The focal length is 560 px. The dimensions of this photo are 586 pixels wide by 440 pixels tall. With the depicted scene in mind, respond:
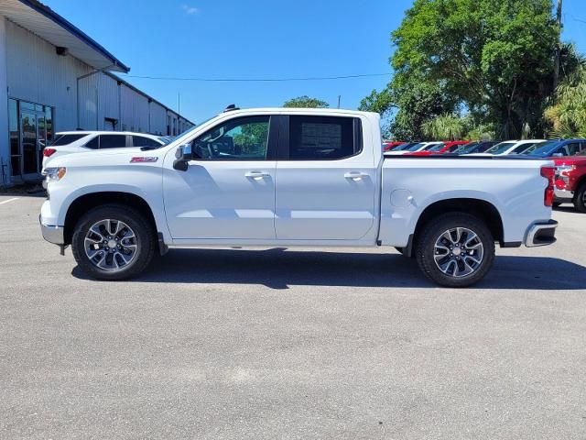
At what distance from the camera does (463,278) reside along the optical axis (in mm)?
6309

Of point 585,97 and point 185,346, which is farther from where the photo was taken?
point 585,97

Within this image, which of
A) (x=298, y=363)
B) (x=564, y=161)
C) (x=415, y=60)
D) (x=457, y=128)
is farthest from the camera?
(x=457, y=128)

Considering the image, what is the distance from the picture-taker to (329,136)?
20.8 feet

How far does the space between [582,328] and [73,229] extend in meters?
5.40

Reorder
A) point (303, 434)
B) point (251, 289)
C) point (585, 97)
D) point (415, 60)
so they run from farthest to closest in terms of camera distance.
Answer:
1. point (415, 60)
2. point (585, 97)
3. point (251, 289)
4. point (303, 434)

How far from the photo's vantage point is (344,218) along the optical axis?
20.3 feet

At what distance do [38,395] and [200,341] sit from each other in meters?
1.33

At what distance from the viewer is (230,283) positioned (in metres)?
6.38

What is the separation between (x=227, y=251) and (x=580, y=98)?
2432cm

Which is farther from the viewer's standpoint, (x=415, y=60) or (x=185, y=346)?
(x=415, y=60)

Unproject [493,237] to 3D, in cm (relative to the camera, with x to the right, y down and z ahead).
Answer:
(232, 21, 647)

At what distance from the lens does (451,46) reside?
31.9 metres

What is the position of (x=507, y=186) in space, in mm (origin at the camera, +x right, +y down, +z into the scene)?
(2388, -372, 6211)

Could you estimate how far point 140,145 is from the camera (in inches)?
629

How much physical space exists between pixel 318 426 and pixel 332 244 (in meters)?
3.19

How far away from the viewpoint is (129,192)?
20.2ft

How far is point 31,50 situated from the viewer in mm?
20062

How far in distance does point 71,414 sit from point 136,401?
38 cm

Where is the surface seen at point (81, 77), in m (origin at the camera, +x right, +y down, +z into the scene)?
(-9.83, -6.60, 25.89)

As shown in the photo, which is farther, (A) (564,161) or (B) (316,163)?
(A) (564,161)

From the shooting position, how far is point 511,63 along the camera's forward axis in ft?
96.8

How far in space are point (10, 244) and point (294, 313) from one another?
17.5 feet
